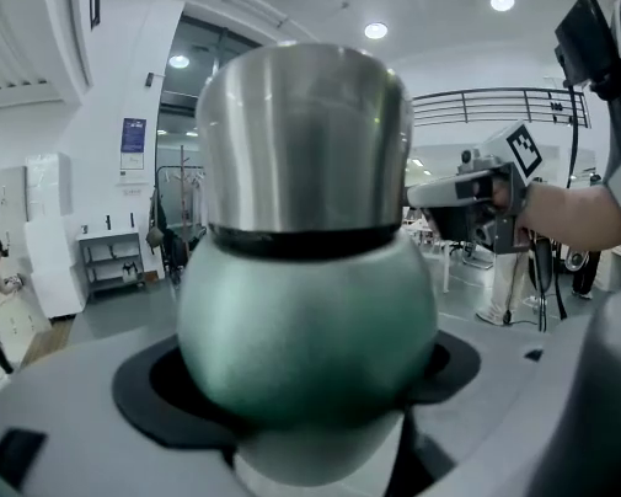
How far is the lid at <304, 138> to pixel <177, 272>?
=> That's roughly 282 cm.
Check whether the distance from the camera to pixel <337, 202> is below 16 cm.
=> yes
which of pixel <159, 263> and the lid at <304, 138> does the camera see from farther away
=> Pixel <159, 263>, I'd say.
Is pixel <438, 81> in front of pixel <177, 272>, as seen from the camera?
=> no
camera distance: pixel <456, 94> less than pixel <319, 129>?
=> no
